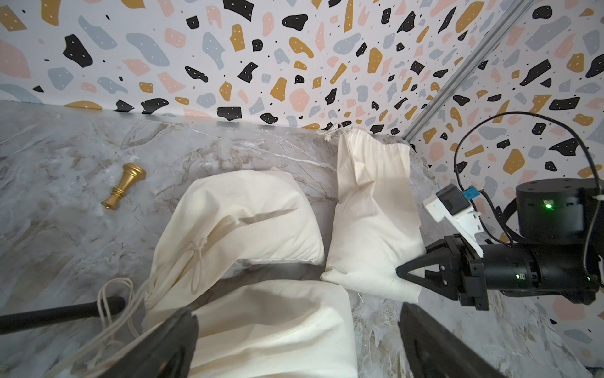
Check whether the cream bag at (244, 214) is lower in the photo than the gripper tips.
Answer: No.
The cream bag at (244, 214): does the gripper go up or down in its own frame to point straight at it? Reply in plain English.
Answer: To aim directly at the cream bag at (244, 214), the end effector must shift, in its own frame, down.
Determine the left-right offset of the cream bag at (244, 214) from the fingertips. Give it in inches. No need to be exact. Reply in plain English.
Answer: The lateral shift required before the jaws line up with the cream bag at (244, 214) is 3 inches to the left.
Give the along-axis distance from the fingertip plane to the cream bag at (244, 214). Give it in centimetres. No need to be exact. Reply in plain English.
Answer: Along the tool axis, the cream bag at (244, 214) sits beyond the tool tip by 17 centimetres.
